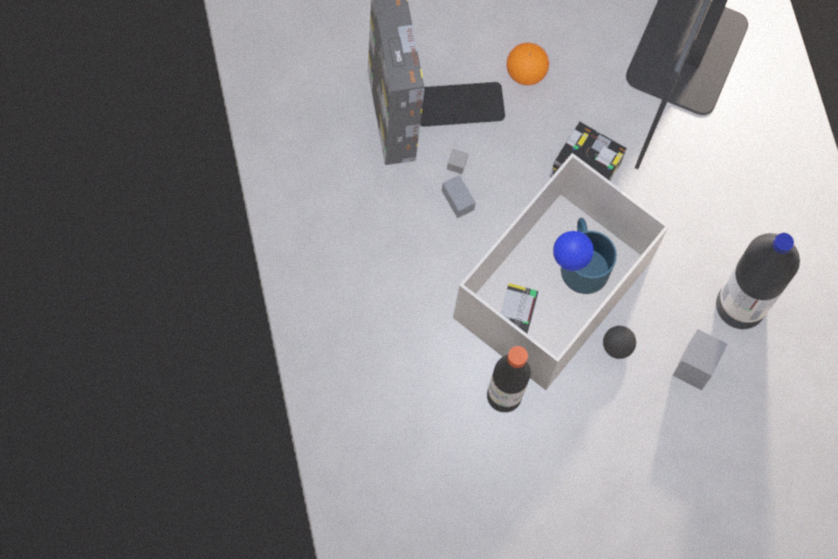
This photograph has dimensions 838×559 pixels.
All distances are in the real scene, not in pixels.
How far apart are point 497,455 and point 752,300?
1.598ft

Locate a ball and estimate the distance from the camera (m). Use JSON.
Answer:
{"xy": [619, 341], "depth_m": 2.977}

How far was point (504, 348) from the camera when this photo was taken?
2973 millimetres

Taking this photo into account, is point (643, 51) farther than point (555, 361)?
Yes

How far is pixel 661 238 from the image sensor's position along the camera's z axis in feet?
9.70

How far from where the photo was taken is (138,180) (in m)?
3.79

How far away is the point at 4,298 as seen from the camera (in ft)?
12.10

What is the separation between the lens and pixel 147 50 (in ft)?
12.76

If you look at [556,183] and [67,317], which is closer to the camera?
[556,183]

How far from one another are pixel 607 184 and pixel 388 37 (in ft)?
1.43

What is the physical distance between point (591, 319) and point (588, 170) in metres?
0.26

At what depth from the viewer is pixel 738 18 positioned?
3.24 meters

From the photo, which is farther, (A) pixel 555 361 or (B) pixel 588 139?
(B) pixel 588 139

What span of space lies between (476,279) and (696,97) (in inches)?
22.14

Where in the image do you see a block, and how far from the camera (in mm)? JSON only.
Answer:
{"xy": [699, 359], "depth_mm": 2938}

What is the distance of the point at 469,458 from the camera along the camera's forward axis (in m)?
2.96

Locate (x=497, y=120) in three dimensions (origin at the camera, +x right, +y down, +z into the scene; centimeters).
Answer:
(13.9, -28.0, 315.3)

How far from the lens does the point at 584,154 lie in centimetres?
306.5

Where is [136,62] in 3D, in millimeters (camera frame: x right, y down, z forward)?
(-611, -470, 3879)
